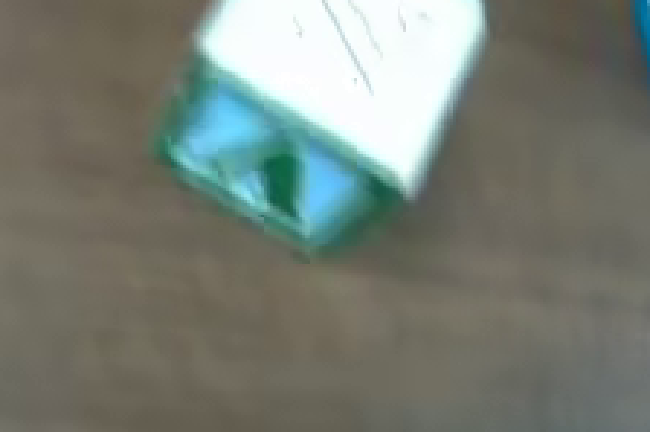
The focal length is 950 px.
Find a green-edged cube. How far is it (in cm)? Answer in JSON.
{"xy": [338, 42], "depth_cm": 11.8}
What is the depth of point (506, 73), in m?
0.17
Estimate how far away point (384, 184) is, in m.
0.12
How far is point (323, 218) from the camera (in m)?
0.13
